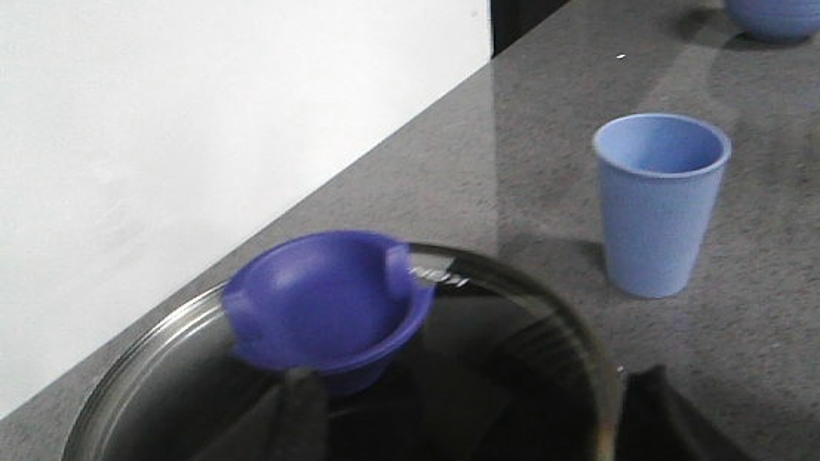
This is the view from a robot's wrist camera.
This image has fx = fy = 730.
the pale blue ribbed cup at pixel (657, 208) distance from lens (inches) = 17.5
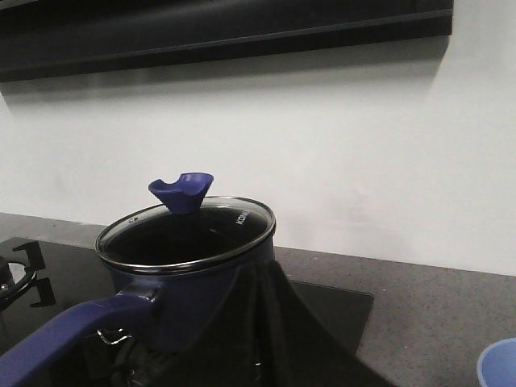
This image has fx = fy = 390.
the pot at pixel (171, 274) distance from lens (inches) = 12.0
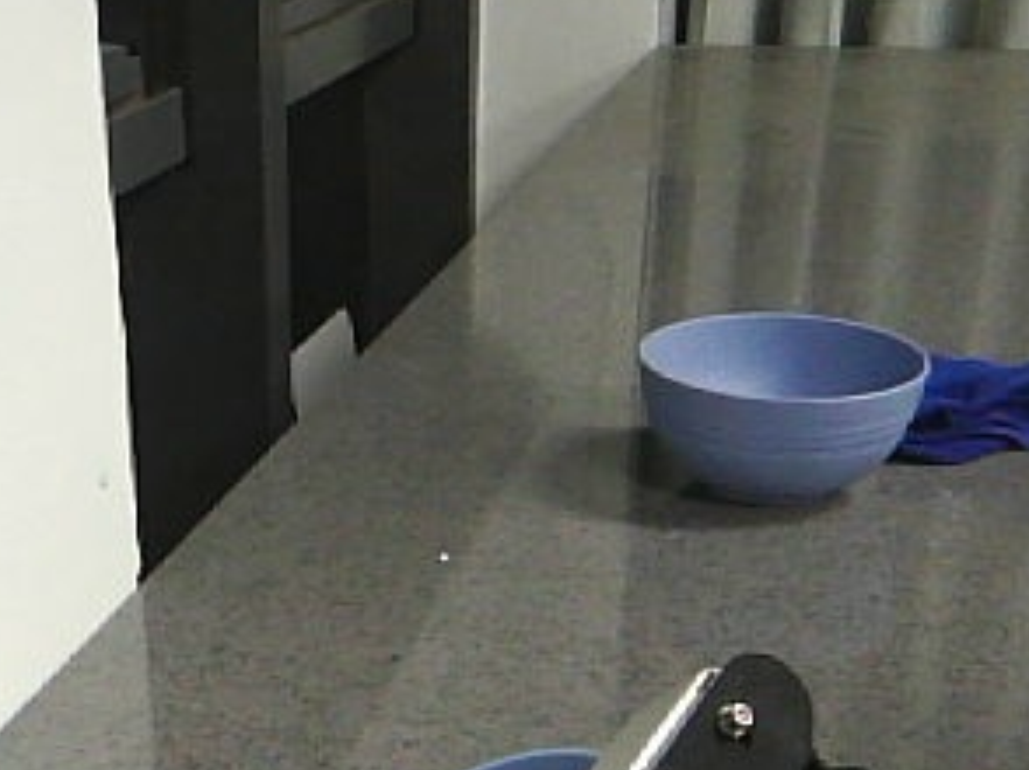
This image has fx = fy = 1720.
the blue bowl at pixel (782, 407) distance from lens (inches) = 32.6
